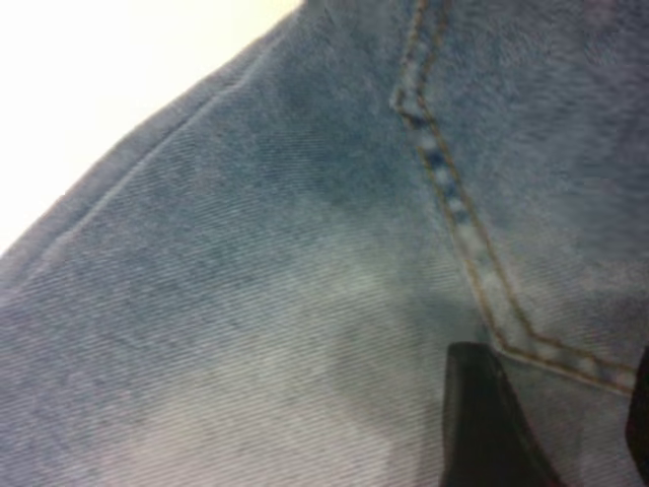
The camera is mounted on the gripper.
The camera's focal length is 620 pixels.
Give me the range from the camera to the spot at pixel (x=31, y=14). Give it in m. That's 0.204 m.
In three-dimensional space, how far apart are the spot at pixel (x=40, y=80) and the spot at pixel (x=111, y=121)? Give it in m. That's roughly 0.029 m.
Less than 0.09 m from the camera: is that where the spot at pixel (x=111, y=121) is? No.
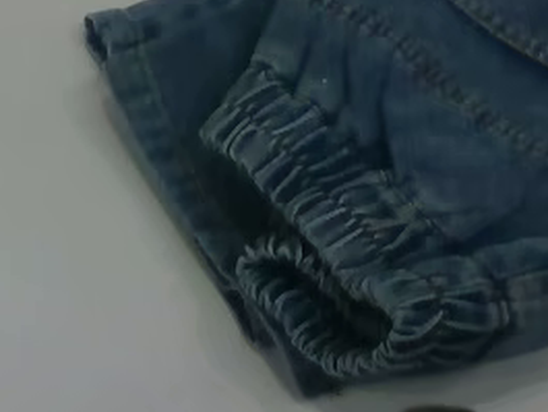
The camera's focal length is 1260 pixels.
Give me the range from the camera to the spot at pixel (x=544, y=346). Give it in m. That's 0.490 m.
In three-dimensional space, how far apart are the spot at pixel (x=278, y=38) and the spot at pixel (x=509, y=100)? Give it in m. That's roughly 0.100 m.
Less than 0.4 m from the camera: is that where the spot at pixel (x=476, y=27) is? No.
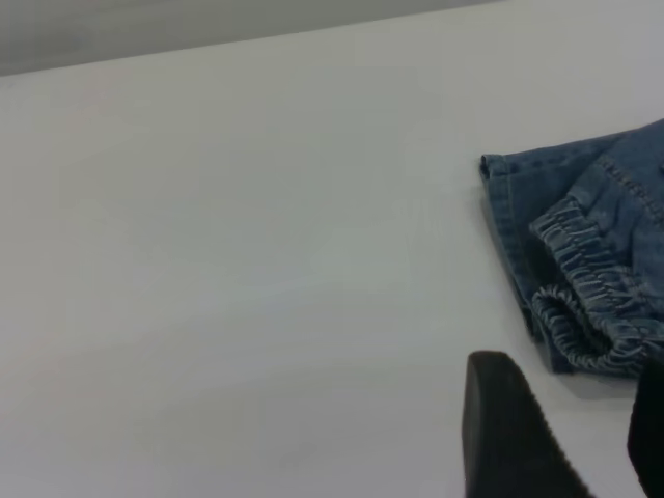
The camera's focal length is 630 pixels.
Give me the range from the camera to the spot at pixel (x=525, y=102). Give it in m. That's 0.644 m.
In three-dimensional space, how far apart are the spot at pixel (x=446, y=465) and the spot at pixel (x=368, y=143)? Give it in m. That's roughly 0.310 m.
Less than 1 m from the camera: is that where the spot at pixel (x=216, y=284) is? Yes.
